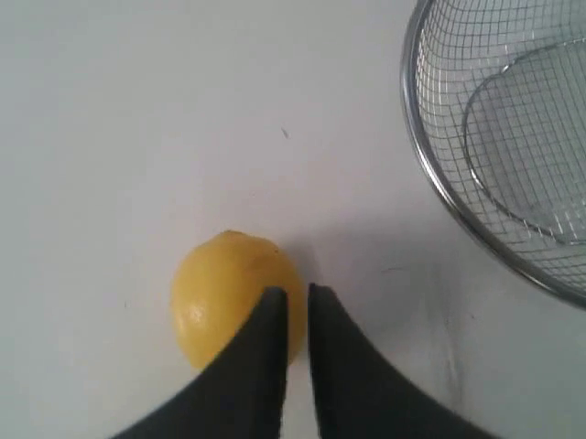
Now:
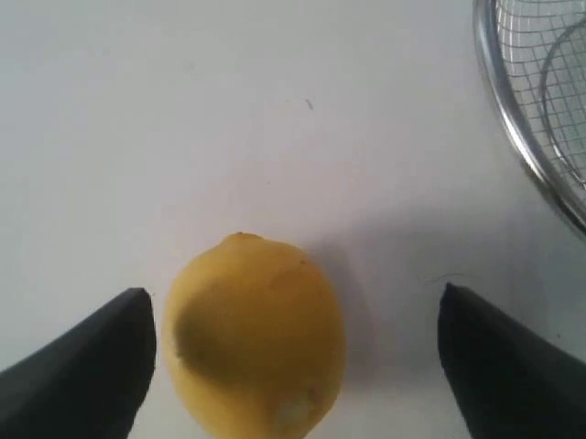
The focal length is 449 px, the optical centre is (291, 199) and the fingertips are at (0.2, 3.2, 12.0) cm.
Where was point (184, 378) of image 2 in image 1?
[184, 331]
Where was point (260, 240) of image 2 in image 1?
[243, 236]
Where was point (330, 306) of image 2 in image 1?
[294, 281]
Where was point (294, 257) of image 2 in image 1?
[269, 248]
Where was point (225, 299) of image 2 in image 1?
[216, 276]
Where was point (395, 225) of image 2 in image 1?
[350, 228]
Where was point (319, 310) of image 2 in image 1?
[285, 283]
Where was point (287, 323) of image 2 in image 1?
[260, 292]
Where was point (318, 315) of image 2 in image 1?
[284, 287]
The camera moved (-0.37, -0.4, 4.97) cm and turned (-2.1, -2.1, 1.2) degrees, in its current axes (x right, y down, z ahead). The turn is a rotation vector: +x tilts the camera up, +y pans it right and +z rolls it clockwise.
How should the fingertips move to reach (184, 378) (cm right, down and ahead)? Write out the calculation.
Same point in image 1: (184, 331)
Lens distortion: small
With the camera's turn undone = (184, 331) rotated by (2.1, 2.1, -1.2) degrees = (205, 314)
Parallax in y = 314 - 378 = -64 px
Pixels from centre = 314 - 199 = 115 px
Depth = (focal length * move down - pixels from centre * move ahead) / parallax = (449 * (-0.4) - 115 * 4.97) / (-64) = (-179.6 - 571.55) / (-64) = -751.15 / (-64) = 11.7 cm
Right of the camera = (x - centre x) * depth / focal length = (184 - 291) * 11.7 / 449 = -2.8 cm
Down from the camera = (y - centre y) * depth / focal length = (378 - 199) * 11.7 / 449 = 4.7 cm
Offset = (right, down, depth) - fingertips = (-2.8, 4.7, 11.7) - (0.2, 3.2, 12.0) = (-3.0, 1.5, -0.3) cm
Between the fingers? maybe
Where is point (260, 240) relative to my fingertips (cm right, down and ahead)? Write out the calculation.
Same point in image 1: (243, 236)
Lens distortion: small
With the camera's turn undone = (243, 236) rotated by (2.1, 2.1, -1.2) degrees = (260, 220)
Parallax in y = 220 - 240 = -20 px
Pixels from centre = 220 - 199 = 21 px
Depth = (focal length * move down - pixels from centre * move ahead) / parallax = (449 * (-0.4) - 21 * 4.97) / (-20) = (-179.6 - 104.37) / (-20) = -283.97 / (-20) = 14.2 cm
Right of the camera = (x - centre x) * depth / focal length = (260 - 291) * 14.2 / 449 = -1.0 cm
Down from the camera = (y - centre y) * depth / focal length = (240 - 199) * 14.2 / 449 = 1.3 cm
Offset = (right, down, depth) - fingertips = (-1.0, 1.3, 14.2) - (0.2, 3.2, 12.0) = (-1.2, -1.9, 2.2) cm
Between the fingers? no
